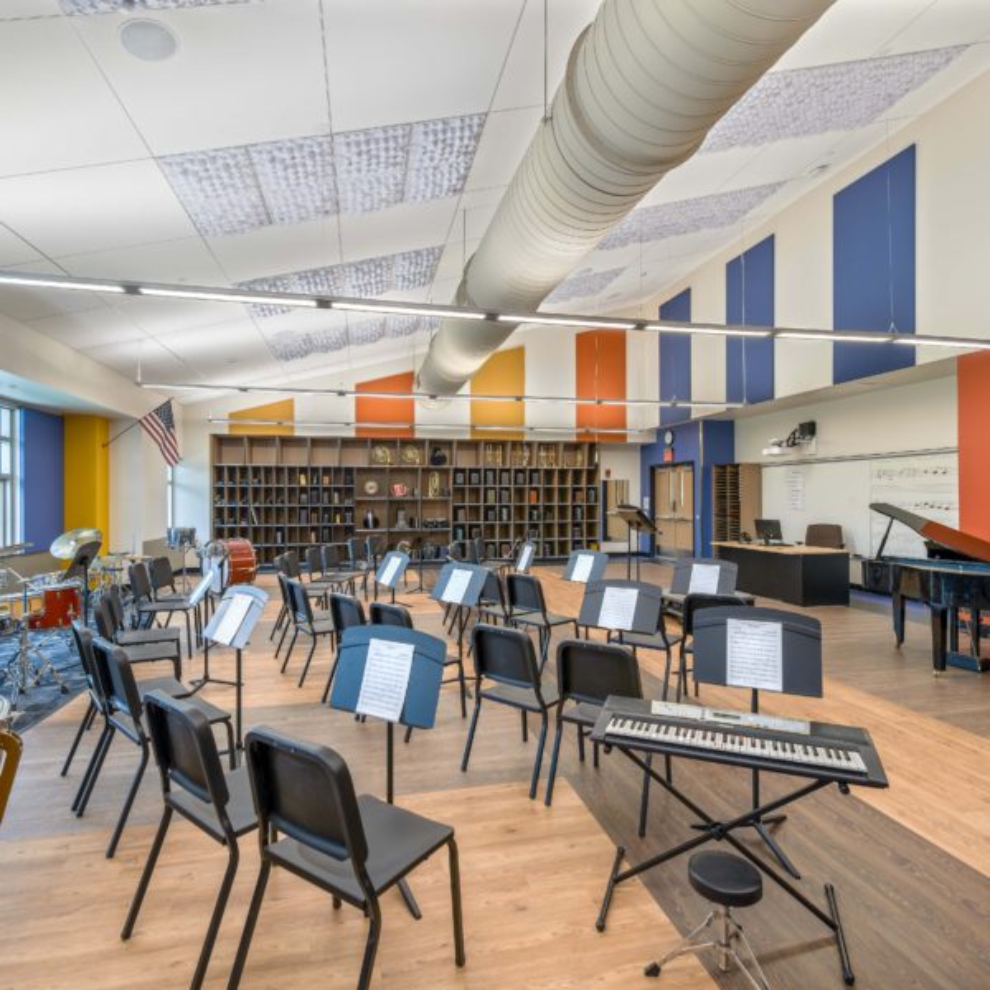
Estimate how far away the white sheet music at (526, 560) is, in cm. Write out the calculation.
Edge pixels: (528, 543), (521, 574)
Actual size: about 37.1 cm
Apparent size = sqrt((528 - 521)^2 + (574 - 543)^2) = 32 px
Focal length: about 610 px
Distance = focal length * actual size / apparent size = 610 * 37.1 / 32 = 707.2 cm
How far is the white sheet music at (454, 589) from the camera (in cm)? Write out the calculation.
Edge pixels: (463, 568), (449, 604)
Actual size: about 30.2 cm
Apparent size = sqrt((463 - 449)^2 + (604 - 568)^2) = 39 px
Distance = focal length * actual size / apparent size = 610 * 30.2 / 39 = 472.4 cm
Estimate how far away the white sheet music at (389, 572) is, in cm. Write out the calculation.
Edge pixels: (402, 554), (385, 586)
Actual size: about 35.7 cm
Apparent size = sqrt((402 - 385)^2 + (586 - 554)^2) = 36 px
Distance = focal length * actual size / apparent size = 610 * 35.7 / 36 = 604.9 cm
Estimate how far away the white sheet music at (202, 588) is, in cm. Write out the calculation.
Edge pixels: (212, 573), (191, 604)
Actual size: about 28.6 cm
Apparent size = sqrt((212 - 191)^2 + (604 - 573)^2) = 37 px
Distance = focal length * actual size / apparent size = 610 * 28.6 / 37 = 471.5 cm
